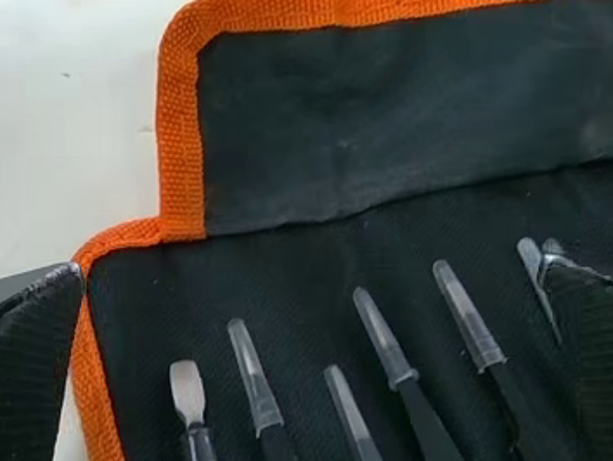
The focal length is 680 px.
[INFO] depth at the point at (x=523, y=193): 17.8 centimeters
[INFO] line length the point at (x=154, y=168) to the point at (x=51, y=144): 3.0 centimeters
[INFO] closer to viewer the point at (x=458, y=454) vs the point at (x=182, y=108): The point at (x=458, y=454)
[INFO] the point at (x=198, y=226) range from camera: 15.9 centimeters
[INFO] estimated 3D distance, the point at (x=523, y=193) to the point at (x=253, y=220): 7.0 centimeters
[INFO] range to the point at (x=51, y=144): 17.7 centimeters
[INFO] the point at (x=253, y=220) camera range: 16.1 centimeters
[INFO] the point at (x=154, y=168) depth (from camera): 17.4 centimeters
